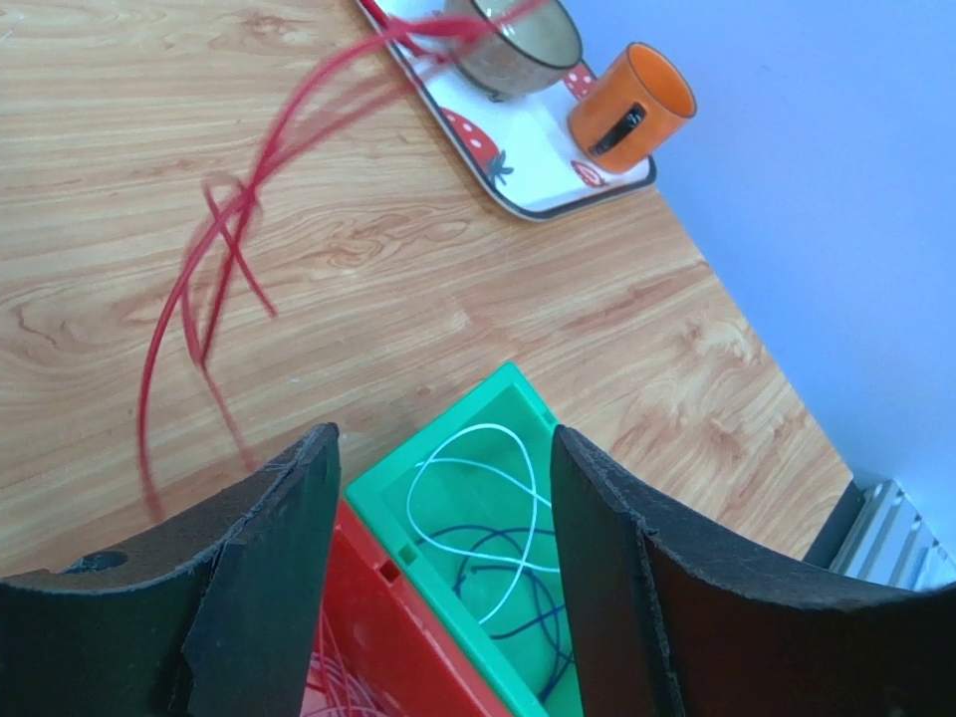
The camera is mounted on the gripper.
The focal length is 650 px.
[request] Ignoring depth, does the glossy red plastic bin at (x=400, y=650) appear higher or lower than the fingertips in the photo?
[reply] The glossy red plastic bin at (x=400, y=650) is lower in the photo.
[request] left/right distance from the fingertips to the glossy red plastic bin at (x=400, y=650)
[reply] Approximately 1.8 centimetres to the left.
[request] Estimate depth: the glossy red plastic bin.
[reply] Looks like 26.1 centimetres.
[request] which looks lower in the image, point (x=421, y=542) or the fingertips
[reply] In the image, point (x=421, y=542) appears lower than the fingertips.
